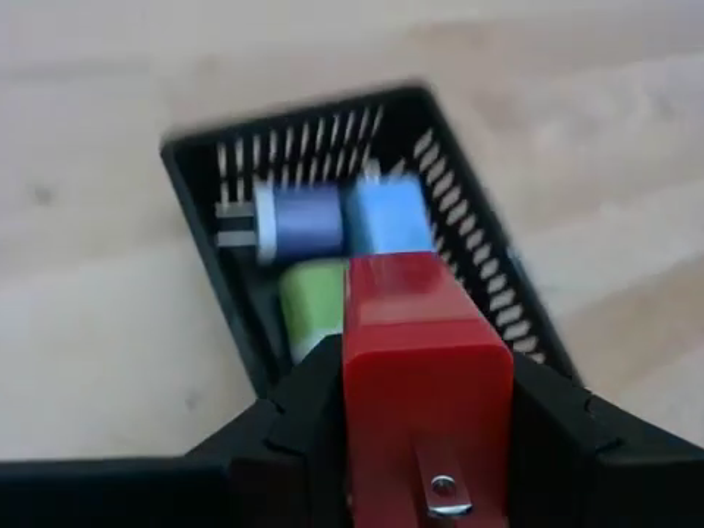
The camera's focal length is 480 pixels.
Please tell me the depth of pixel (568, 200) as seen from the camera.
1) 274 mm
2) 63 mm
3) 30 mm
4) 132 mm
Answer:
1
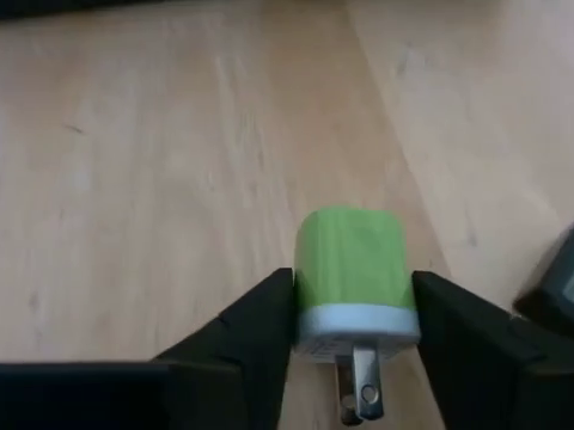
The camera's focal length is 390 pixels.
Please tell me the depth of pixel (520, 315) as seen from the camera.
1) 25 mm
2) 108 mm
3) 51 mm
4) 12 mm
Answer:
2
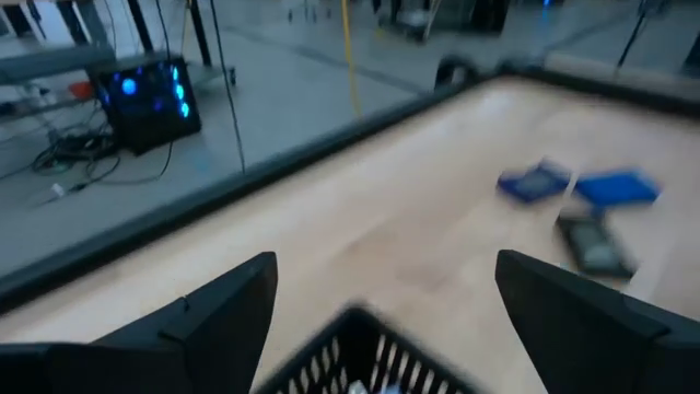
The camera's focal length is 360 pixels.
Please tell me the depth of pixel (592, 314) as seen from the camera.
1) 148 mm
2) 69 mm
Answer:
2
